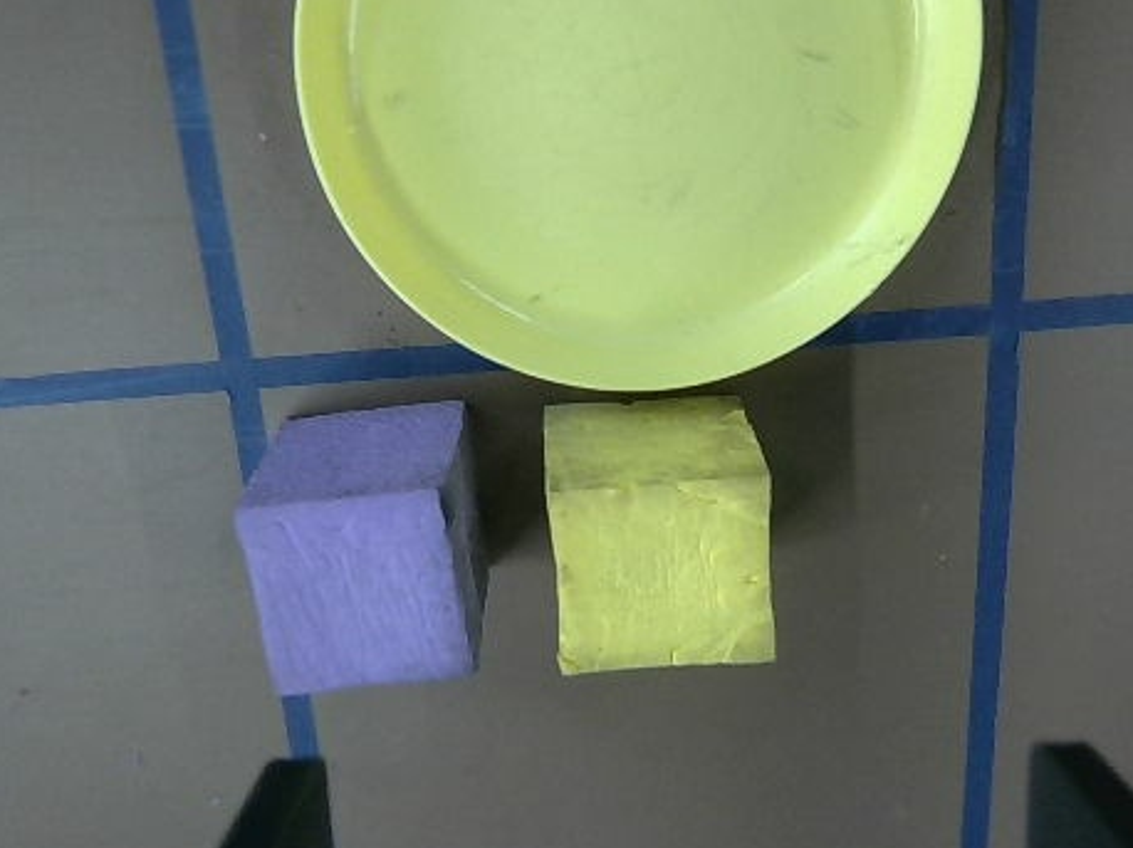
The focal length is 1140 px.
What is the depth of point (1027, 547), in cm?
38.1
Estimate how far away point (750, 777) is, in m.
0.411
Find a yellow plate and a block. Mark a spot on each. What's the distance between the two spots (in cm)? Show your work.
Yellow plate: pixel (637, 28), depth ≈ 32.1 cm
Block: pixel (659, 485), depth ≈ 30.6 cm
Offset across the image ≈ 12.7 cm
Depth offset = 32.1 − 30.6 = 1.5 cm
Straight-line distance = √(offset across the image² + depth offset²) = √(12.7² + 1.5²) = 12.8 cm
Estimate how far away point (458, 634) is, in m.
0.323
